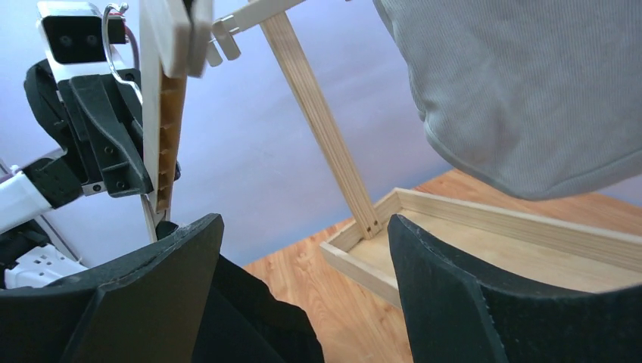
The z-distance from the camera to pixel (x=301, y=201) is 32in.
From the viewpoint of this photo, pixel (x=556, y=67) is 8in away.
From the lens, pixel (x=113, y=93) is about 10in away.
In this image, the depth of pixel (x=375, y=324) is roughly 20in.
